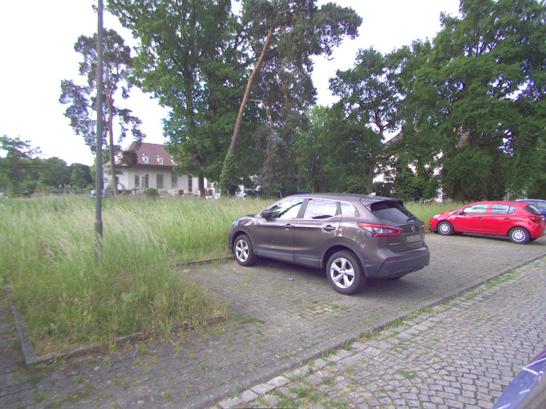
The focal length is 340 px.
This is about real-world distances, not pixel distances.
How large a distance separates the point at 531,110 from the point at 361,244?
171ft

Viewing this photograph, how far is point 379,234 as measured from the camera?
16.9ft

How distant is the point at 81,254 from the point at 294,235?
139 inches

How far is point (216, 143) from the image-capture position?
35286 mm

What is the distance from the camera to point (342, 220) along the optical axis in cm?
557

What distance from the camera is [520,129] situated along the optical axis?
126 feet

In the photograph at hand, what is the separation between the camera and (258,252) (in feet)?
23.4

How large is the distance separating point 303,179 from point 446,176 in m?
25.4

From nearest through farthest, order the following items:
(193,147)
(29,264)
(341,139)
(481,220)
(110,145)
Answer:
(29,264), (481,220), (193,147), (341,139), (110,145)

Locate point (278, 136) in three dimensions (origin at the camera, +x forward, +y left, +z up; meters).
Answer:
(28.23, -0.44, 5.42)

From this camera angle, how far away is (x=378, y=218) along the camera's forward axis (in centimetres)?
530

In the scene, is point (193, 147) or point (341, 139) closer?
point (193, 147)

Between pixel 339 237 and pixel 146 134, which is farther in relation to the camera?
pixel 146 134

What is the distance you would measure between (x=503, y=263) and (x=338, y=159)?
30388 millimetres

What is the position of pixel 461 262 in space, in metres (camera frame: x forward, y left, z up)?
(8.11, -4.40, -1.32)

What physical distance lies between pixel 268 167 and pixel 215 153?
11227 millimetres

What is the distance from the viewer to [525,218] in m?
12.4

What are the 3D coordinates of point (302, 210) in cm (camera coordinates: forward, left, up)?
(637, -55, -11)

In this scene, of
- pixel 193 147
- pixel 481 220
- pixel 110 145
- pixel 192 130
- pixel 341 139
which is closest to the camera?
pixel 481 220

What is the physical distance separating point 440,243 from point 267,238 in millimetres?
7164

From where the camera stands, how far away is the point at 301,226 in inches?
242

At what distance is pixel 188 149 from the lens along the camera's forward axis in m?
36.3
